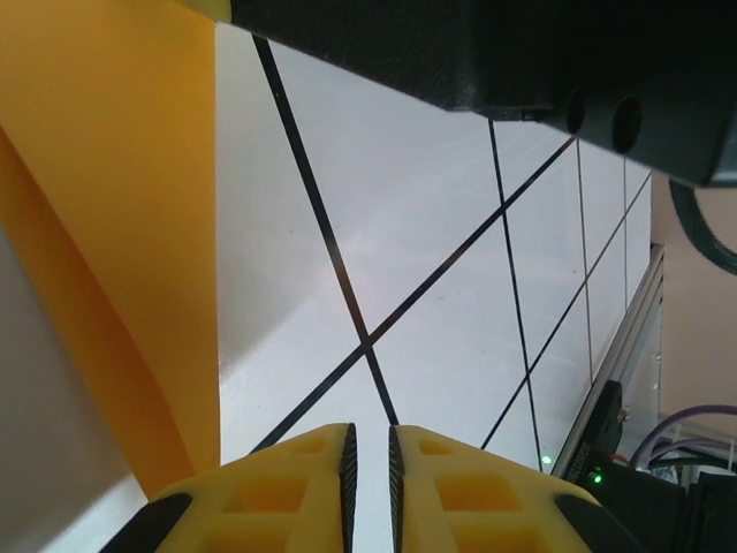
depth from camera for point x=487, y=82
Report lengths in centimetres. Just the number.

6.0

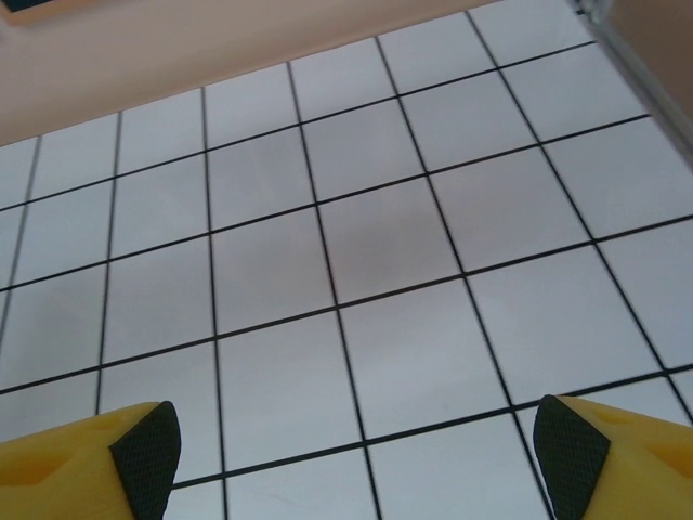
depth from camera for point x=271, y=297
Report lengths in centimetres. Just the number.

34.6

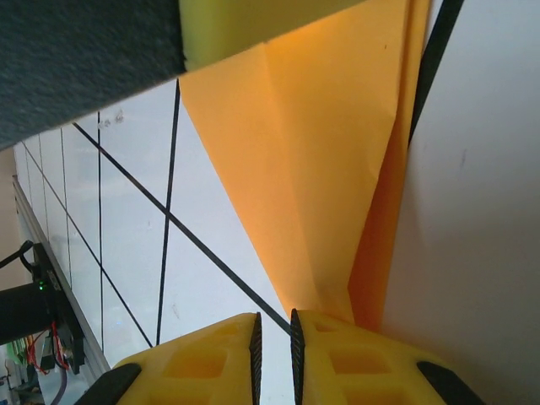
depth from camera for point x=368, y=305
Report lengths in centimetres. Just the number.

8.7

